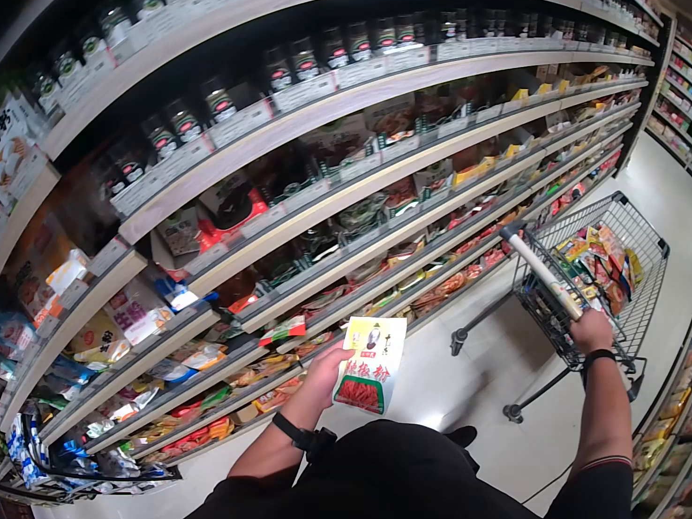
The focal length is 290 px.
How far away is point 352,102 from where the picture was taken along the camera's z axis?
16.00 inches

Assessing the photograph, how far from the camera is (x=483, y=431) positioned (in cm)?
115.5

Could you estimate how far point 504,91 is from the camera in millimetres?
634

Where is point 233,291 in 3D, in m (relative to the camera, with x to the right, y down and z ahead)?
(-0.285, 0.079, 0.689)

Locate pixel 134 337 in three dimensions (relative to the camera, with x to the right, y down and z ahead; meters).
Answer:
(-0.533, 0.183, 0.554)

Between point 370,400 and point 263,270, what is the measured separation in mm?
449

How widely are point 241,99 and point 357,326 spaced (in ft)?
1.49

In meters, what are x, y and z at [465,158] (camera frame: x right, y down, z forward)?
(0.347, -0.305, 0.764)

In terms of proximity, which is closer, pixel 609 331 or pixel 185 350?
pixel 609 331

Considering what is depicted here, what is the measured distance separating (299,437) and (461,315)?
133.9cm

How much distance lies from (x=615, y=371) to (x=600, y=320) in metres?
0.17

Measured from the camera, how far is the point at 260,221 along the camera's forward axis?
1.753 feet

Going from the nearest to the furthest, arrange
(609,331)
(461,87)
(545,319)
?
(609,331) < (461,87) < (545,319)

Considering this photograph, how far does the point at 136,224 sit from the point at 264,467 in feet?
1.35

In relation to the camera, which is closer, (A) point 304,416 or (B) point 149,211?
(B) point 149,211

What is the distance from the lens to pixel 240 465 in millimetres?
350

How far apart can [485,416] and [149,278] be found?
1535 millimetres

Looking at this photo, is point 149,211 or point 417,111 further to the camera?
point 417,111

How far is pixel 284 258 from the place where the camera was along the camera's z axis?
71.6 cm

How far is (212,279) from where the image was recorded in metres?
0.54

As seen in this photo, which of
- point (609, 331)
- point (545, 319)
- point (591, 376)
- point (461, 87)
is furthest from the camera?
point (545, 319)

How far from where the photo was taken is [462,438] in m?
1.17

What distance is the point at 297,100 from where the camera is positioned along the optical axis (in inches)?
15.39
